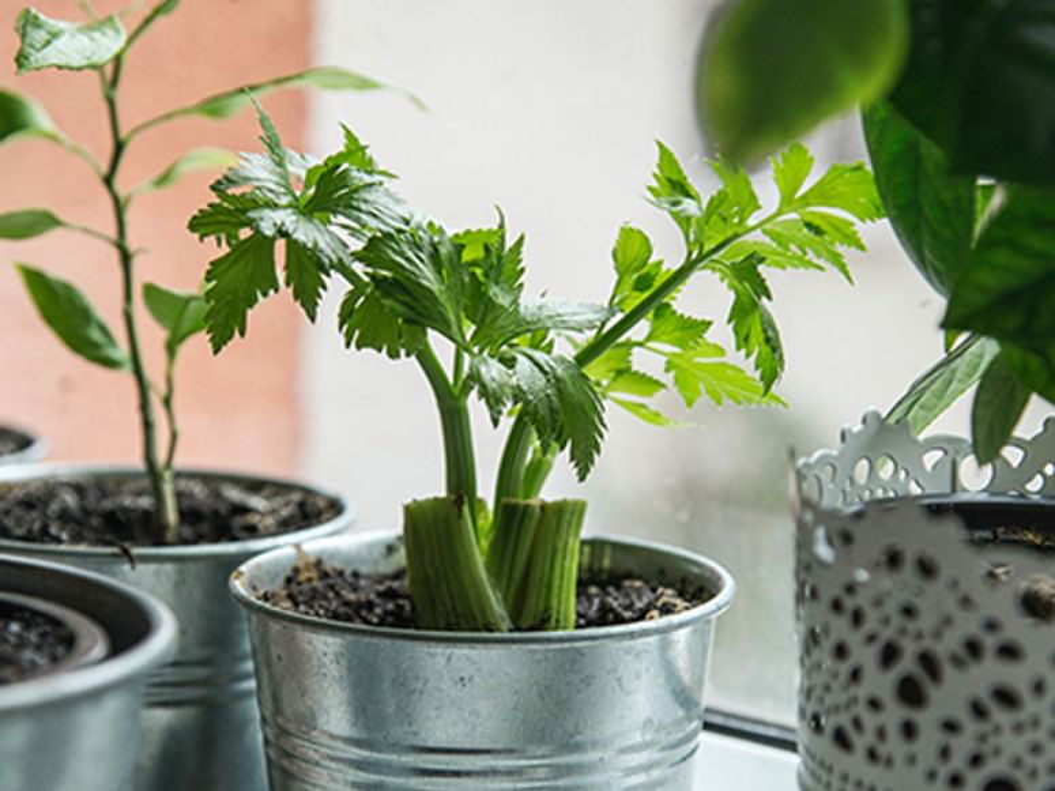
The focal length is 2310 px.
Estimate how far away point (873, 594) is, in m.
0.529
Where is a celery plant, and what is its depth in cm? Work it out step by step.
Position in the image: (517, 341)
Endpoints: (213, 335), (844, 275)
Size in the image = sqrt((844 - 213)^2 + (335 - 275)^2) = 634 px
Physical size: about 16.8 cm
Distance from the camera = focal length * physical size / size in the image = 2310 * 16.8 / 634 = 61.2 cm
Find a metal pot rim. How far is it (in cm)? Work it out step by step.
Position in the image: (490, 637)
Endpoints: (237, 601), (731, 601)
Size in the image = 731 - 237 = 494 px
Physical size: about 12.8 cm
Distance from the camera = focal length * physical size / size in the image = 2310 * 12.8 / 494 = 59.9 cm
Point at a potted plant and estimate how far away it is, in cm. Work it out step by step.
Position in the image: (512, 564)
Endpoints: (436, 782), (659, 150)
Size in the image = sqrt((659 - 436)^2 + (782 - 150)^2) = 670 px
Physical size: about 17.7 cm
Distance from the camera = focal length * physical size / size in the image = 2310 * 17.7 / 670 = 61.0 cm
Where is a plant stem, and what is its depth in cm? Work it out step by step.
Position in the image: (132, 334)
Endpoints: (116, 60), (165, 542)
Size in the image = sqrt((165 - 116)^2 + (542 - 60)^2) = 484 px
Physical size: about 15.8 cm
Distance from the camera = focal length * physical size / size in the image = 2310 * 15.8 / 484 = 75.4 cm
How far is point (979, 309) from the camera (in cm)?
50.6
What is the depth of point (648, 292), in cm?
64.1
